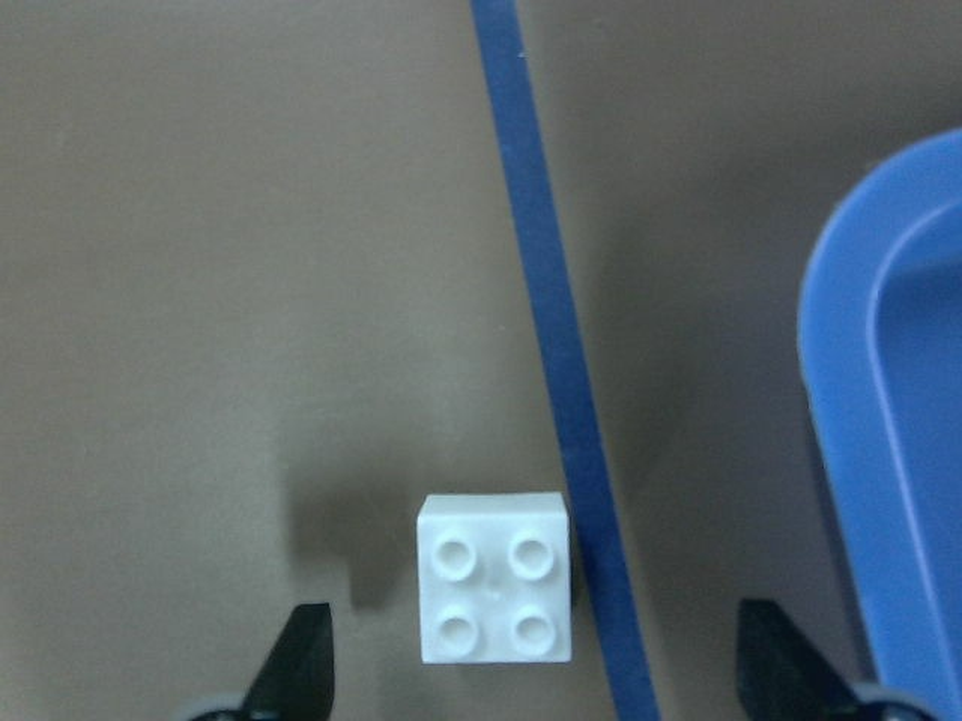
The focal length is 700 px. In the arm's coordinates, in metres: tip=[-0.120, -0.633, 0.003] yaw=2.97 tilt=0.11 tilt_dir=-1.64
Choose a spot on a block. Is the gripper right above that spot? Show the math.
Block: pixel (492, 552)
Spot straight below the gripper: (538, 613)
Offset right in the picture ≈ -0.010 m
Offset up in the picture ≈ 0.017 m
Picture right, in the arm's axes = (cos(yaw), sin(yaw)) = (cos(2.97), sin(2.97)) = (-0.985, 0.171)
Picture up, in the arm's axes = (-sin(yaw), cos(yaw)) = (-0.171, -0.985)
Move = offset right * picture right + offset up * picture up = -0.010 * (-0.985, 0.171) + 0.017 * (-0.171, -0.985) = (0.007, -0.018) m
Goal = tip + move = (-0.120, -0.633) + (0.007, -0.018) = (-0.113, -0.651) m
Distance to move = sqrt(0.007^2 + (-0.018)^2) = 0.019 m
Lined up (within 0.02 m)? 0.019 < 0.02, so yes
